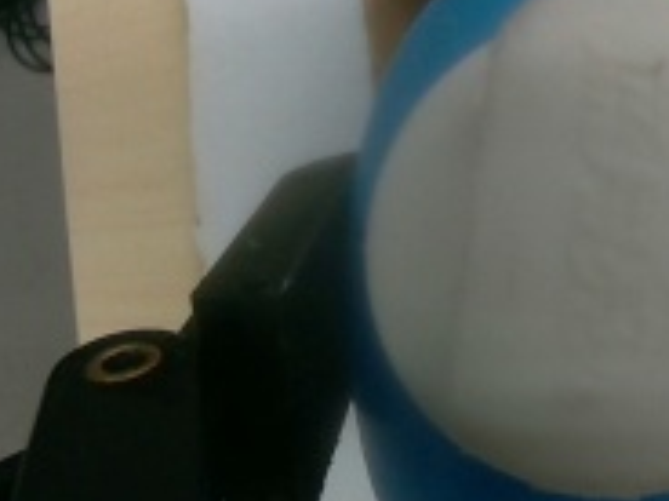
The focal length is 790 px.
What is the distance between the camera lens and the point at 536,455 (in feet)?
0.23

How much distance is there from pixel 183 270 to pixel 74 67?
13.4 centimetres

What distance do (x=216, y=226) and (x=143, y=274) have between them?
5.1 cm

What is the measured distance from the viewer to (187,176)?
45.4cm

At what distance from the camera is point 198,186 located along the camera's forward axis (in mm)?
448

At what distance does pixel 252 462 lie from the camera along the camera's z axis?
8.3 cm

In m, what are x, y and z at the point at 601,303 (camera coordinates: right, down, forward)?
(0.023, 0.005, 0.066)

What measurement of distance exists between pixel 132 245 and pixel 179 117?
7.5cm

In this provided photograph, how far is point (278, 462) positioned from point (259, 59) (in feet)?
1.24

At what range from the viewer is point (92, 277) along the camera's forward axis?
475 mm

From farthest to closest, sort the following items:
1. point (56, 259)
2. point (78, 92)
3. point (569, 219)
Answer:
point (56, 259)
point (78, 92)
point (569, 219)

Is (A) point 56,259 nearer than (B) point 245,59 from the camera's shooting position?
No

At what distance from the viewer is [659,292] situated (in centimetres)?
6.4

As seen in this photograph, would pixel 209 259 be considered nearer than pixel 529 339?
No

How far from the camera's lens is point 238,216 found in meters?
0.44

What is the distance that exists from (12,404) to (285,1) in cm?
96.4

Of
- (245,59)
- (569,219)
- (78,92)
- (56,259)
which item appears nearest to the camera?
(569,219)

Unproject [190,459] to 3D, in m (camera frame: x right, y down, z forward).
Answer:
(-0.010, 0.016, 0.066)

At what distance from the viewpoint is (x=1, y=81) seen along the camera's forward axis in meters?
1.25

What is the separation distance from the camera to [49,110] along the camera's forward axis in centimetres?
122.9

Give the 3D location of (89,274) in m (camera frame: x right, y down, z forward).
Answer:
(-0.131, 0.012, 0.476)

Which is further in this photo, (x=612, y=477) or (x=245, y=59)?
(x=245, y=59)

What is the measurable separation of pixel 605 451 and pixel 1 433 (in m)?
1.28
